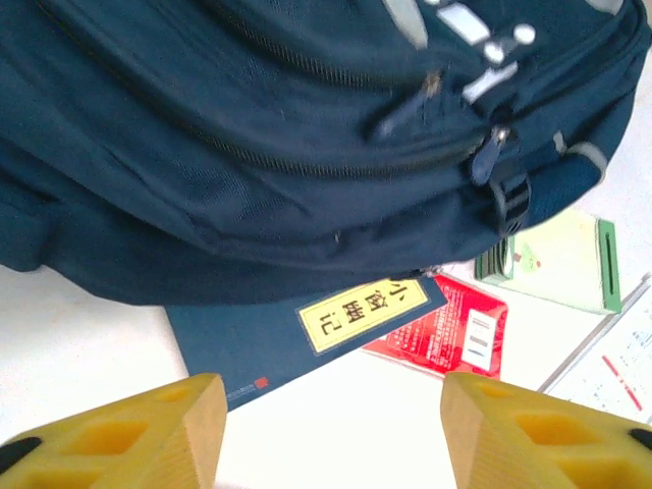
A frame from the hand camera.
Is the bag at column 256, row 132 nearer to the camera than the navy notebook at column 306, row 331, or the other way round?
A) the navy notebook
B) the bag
B

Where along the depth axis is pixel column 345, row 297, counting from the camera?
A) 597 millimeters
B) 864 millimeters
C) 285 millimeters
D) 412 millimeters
C

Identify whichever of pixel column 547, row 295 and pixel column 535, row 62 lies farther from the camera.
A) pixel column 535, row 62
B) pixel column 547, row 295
B

